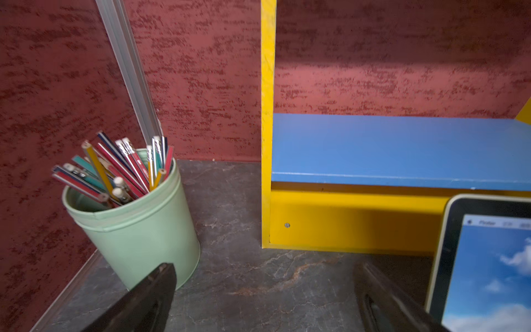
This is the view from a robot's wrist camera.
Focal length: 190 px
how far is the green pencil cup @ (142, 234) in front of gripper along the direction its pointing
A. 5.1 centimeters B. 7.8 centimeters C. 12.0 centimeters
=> B
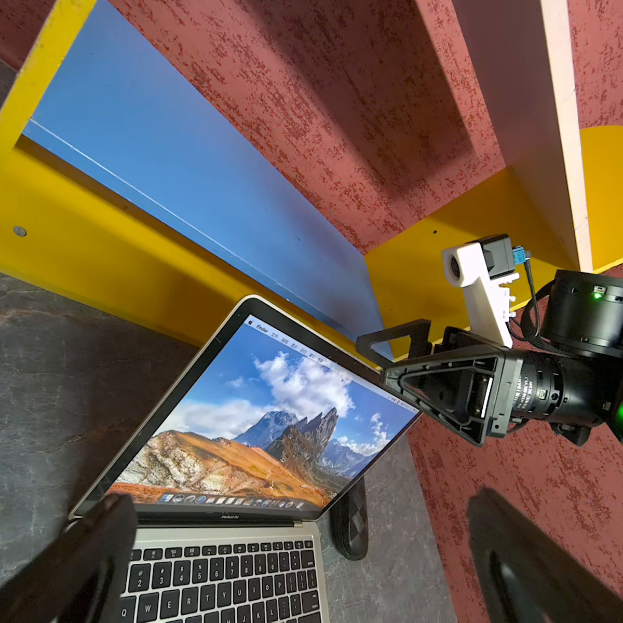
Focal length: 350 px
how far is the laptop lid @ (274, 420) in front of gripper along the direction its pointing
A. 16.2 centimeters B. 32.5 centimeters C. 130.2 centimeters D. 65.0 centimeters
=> A
